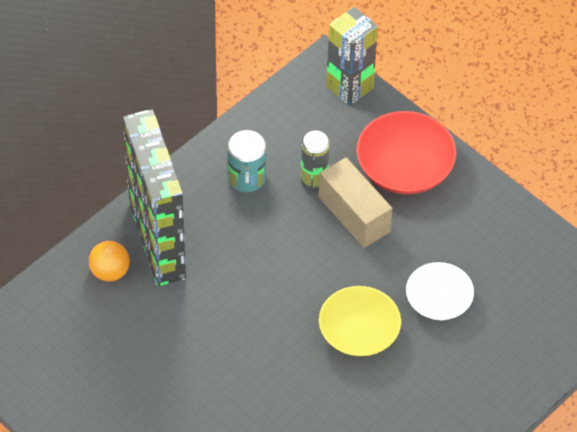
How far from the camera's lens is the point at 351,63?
445.8 centimetres

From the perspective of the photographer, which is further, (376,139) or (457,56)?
(457,56)

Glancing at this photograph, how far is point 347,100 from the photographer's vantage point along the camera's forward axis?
4.560 metres

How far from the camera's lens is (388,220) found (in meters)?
4.355

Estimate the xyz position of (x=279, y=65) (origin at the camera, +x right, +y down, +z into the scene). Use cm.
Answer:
(-2.3, -36.7, 556.2)

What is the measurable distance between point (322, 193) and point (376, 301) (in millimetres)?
263

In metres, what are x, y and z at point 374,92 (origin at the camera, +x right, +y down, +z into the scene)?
(0.173, -0.249, 4.590)

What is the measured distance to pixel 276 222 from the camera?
4.407 meters

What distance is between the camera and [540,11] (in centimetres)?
567.0

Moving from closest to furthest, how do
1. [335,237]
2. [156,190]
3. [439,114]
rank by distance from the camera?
1. [156,190]
2. [335,237]
3. [439,114]

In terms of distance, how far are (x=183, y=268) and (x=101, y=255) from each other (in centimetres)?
15.6

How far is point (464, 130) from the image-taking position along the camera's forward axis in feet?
17.904

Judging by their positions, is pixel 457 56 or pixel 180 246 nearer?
pixel 180 246

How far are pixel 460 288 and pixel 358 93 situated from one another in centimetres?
49.1

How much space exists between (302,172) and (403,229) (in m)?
0.224

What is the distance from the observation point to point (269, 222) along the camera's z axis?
4407mm

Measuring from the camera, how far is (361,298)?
4287 mm
